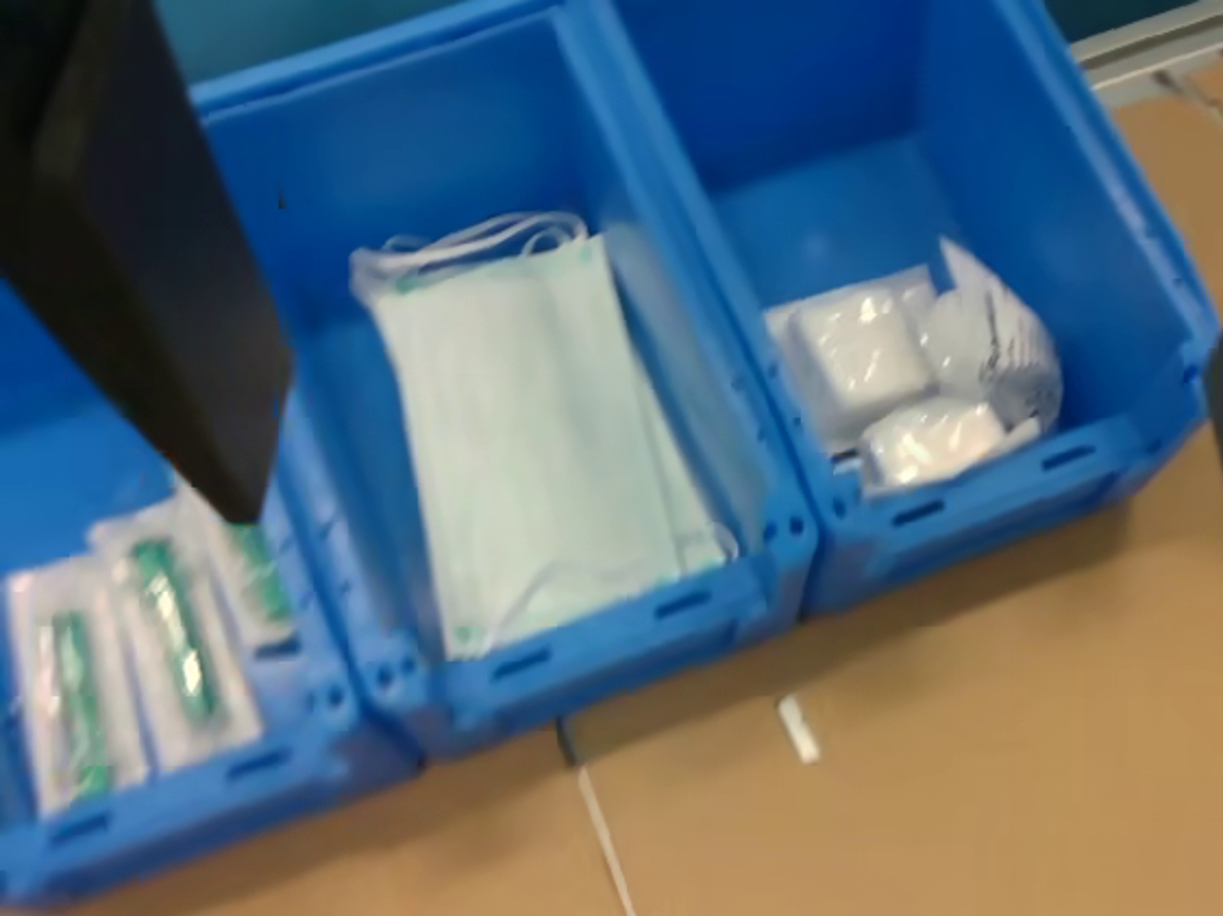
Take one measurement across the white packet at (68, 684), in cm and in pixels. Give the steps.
Physical size ≈ 4.1 cm
Opposite edges: (15, 696), (126, 673)
Size in the image = sqrt((126 - 15)^2 + (696 - 673)^2) = 113 px
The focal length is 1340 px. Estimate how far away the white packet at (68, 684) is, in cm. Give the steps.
Distance = focal length * physical size / size in the image = 1340 * 4.1 / 113 = 48.6 cm
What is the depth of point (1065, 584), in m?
0.524
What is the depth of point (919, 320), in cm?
55.0
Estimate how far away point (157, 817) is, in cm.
43.6
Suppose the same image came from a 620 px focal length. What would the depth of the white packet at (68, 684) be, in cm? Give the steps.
Distance = focal length * physical size / size in the image = 620 * 4.1 / 113 = 22.5 cm
